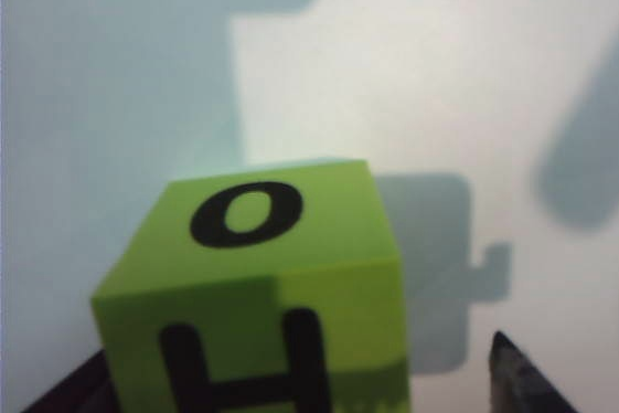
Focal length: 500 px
left/right + up/down from the gripper's centerline to the lime green block near (251, 297)
Answer: 0.009m to the left; 0.019m up
